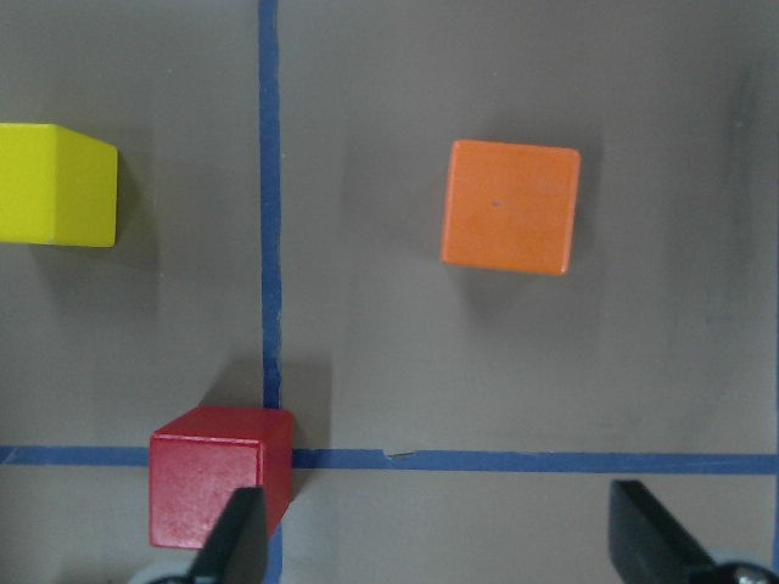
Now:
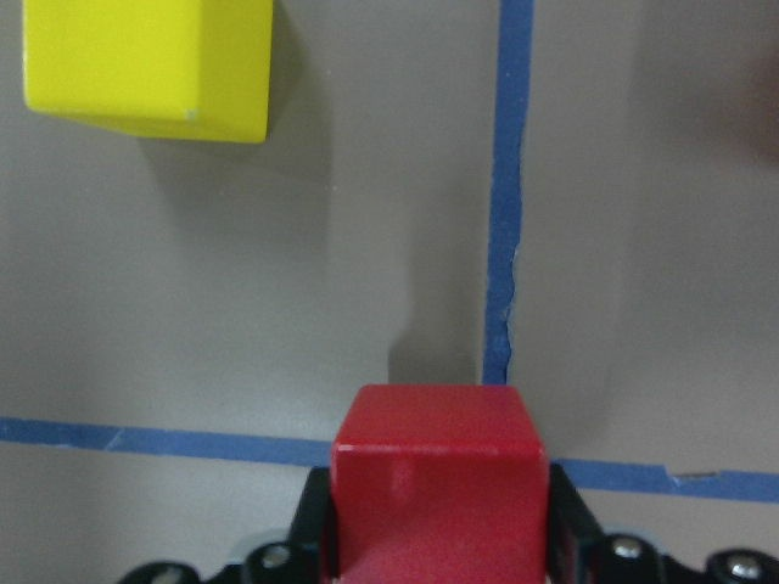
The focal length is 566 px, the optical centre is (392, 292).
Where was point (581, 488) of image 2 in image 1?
[332, 468]
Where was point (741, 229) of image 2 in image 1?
[413, 295]
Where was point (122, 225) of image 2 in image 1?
[16, 302]
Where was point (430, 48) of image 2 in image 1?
[219, 186]
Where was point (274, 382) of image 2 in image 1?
[124, 408]
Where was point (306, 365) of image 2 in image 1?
[145, 395]
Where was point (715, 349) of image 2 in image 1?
[405, 371]
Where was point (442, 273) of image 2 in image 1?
[234, 328]
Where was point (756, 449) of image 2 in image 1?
[436, 435]
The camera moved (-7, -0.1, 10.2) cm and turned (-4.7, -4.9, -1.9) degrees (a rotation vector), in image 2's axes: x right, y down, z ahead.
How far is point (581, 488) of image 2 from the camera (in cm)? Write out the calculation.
In image 1: (332, 468)
Lens distortion: small
With the camera's turn undone = (332, 468) rotated by (4.7, 4.9, 1.9) degrees = (377, 416)
Disparity in x = 377 - 581 = -204 px
Pixels from centre = 377 - 392 = -15 px
Depth = (focal length · move right - pixels from centre · move ahead) / disparity = (566 · (-7) - (-15) · 10.2) / (-204) = (-3962 - (-153)) / (-204) = -3809 / (-204) = 18.7 cm
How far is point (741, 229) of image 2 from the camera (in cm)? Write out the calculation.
In image 1: (413, 295)
Lens distortion: small
With the camera's turn undone = (413, 295) rotated by (4.7, 4.9, 1.9) degrees = (463, 250)
Disparity in x = 463 - 741 = -278 px
Pixels from centre = 463 - 392 = 71 px
Depth = (focal length · move right - pixels from centre · move ahead) / disparity = (566 · (-7) - 71 · 10.2) / (-278) = (-3962 - 724.2) / (-278) = -4686.2 / (-278) = 16.9 cm
